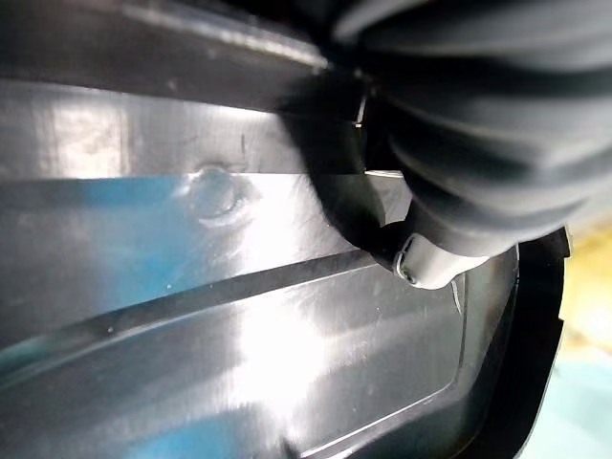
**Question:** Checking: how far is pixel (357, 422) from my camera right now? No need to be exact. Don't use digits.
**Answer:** Twelve centimetres

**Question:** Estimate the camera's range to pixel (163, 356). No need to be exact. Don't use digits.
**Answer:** Seven centimetres

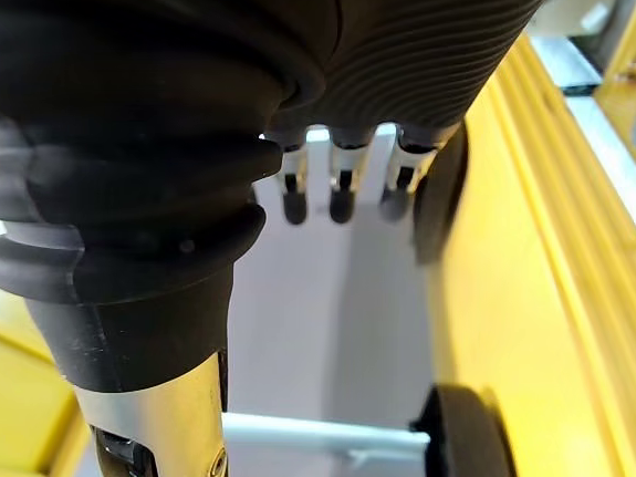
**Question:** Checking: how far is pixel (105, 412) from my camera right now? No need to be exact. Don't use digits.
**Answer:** Seven centimetres

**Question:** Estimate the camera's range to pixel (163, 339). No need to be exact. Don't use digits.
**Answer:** Seven centimetres

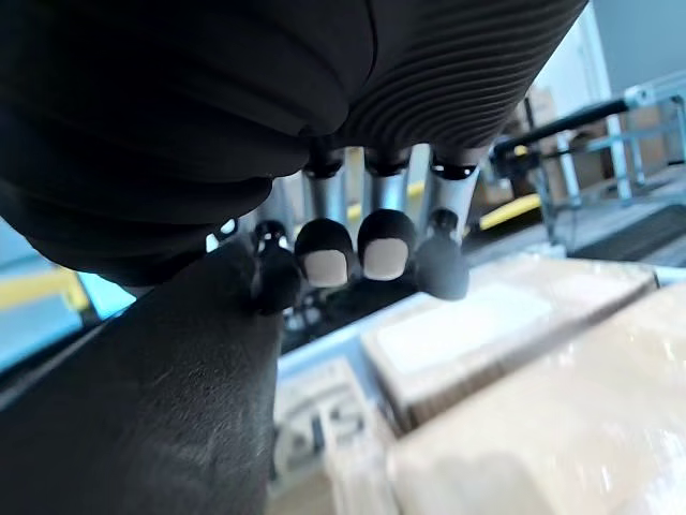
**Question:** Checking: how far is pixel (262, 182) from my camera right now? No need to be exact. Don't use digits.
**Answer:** Seven centimetres

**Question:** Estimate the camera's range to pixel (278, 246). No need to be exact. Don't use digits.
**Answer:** Eleven centimetres

